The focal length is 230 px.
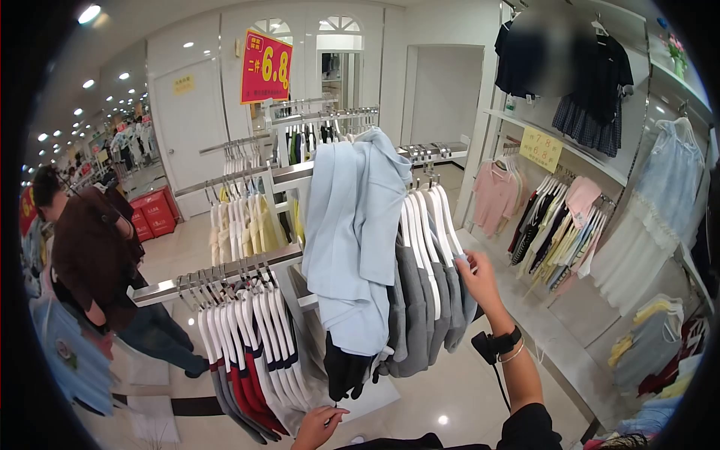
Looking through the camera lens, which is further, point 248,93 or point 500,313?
point 248,93

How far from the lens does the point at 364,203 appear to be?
1.145 feet

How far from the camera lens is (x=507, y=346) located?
31.2 centimetres

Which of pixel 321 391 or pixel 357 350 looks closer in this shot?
pixel 357 350

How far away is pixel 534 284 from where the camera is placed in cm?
135.7

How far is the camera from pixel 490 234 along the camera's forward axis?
1.640 meters

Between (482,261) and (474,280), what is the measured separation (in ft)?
0.136

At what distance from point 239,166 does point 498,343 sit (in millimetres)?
1254

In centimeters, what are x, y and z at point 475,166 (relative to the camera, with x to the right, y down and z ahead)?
(99.5, -53.7, 208.5)

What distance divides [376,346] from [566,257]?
4.203 ft

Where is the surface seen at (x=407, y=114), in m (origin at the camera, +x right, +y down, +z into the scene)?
(0.484, -1.550, 3.099)

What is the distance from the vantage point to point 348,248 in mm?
352

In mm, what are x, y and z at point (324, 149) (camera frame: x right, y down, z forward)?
(-70, -103, 318)

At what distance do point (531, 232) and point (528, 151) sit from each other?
0.526 meters

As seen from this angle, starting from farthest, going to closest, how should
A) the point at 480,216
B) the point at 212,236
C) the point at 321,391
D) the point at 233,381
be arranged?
1. the point at 480,216
2. the point at 212,236
3. the point at 321,391
4. the point at 233,381

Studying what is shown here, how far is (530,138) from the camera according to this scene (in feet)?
3.794

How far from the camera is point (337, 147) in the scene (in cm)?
32.7

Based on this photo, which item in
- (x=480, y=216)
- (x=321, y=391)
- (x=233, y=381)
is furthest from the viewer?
(x=480, y=216)

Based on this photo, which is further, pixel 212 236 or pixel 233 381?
pixel 212 236

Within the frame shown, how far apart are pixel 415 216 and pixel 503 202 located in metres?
1.338

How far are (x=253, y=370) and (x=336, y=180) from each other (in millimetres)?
413

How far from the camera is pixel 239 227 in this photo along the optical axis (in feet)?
2.259

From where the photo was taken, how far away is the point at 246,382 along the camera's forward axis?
1.091ft
